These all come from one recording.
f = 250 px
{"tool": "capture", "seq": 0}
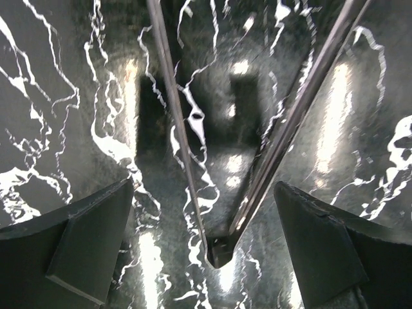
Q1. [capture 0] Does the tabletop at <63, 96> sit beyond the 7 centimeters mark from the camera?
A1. Yes.

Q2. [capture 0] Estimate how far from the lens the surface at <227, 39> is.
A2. The depth is 15.5 centimeters.

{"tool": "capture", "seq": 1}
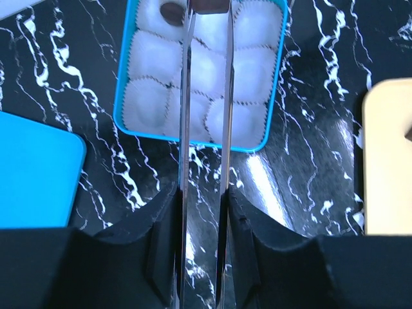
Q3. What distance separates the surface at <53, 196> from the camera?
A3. Maybe 36.0 centimeters.

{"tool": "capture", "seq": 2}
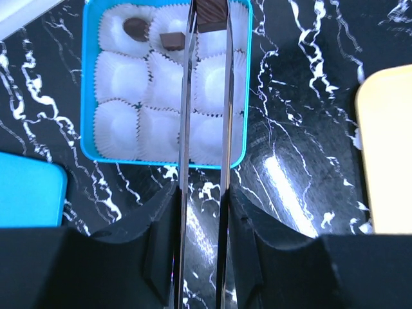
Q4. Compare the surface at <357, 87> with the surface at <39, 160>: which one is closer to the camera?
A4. The surface at <357, 87>, it seems.

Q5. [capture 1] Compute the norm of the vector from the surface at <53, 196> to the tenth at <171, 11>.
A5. Around 30.2 centimeters, point to point.

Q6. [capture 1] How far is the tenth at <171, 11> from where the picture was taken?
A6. About 31.5 centimeters from the camera.

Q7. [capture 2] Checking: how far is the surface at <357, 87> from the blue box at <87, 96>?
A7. Somewhere around 31.8 centimeters.

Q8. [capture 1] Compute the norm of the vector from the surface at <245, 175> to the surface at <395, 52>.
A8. The distance is about 25.7 centimeters.

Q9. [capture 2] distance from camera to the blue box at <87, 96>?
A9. I'd say 29.1 centimeters.

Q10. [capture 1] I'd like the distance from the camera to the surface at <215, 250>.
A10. Its depth is about 35.7 centimeters.

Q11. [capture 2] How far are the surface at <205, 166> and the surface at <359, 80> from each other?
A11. Straight line: 20.9 centimeters.

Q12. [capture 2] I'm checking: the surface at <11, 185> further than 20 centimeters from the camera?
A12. Yes.

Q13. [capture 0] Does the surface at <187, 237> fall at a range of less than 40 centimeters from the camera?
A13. Yes.

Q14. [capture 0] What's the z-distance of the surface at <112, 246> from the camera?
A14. Around 12.0 centimeters.

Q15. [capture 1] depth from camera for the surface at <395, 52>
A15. 32.9 centimeters or so.

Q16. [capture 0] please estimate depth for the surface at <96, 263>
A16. I'd say 10.3 centimeters.

